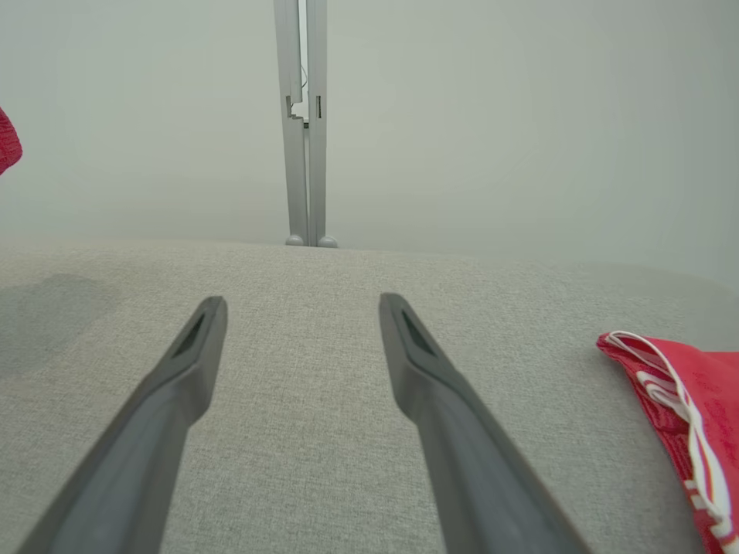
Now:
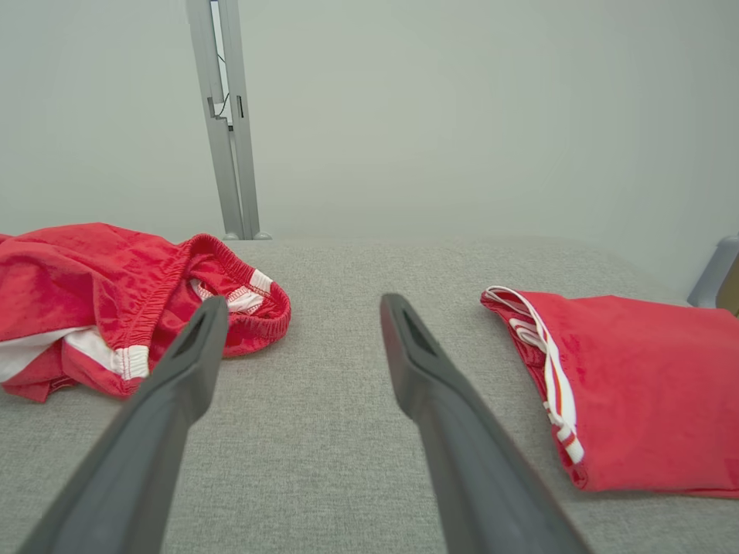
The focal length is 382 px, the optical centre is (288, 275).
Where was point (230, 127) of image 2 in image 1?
[306, 126]
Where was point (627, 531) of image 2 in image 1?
out of view
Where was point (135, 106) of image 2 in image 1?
[212, 102]
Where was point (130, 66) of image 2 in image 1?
[210, 61]
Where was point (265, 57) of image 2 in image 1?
[349, 56]
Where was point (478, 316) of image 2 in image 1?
[592, 361]
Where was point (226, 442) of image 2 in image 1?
[311, 481]
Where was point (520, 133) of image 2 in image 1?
[628, 148]
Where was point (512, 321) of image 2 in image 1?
[640, 374]
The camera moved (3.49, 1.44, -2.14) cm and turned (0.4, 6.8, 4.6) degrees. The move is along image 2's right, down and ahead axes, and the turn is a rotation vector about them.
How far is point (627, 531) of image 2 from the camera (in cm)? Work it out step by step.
Same point in image 1: out of view, so can't triangulate
Depth ≈ 18.7 cm
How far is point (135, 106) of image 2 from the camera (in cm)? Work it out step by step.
Same point in image 1: (212, 102)
Lens distortion: small
Without the rotation = (212, 102) rotated by (-0.4, -6.8, -4.6) degrees = (150, 108)
Shift in x = 150 - 135 = 15 px
Pixels from centre = 150 - 288 = -138 px
Depth = (focal length × move right - pixels from centre × move ahead) / shift = (382 × 3.49 - (-138) × (-2.14)) / 15 = (1333.18 - 295.32) / 15 = 1037.86 / 15 = 69.2 cm
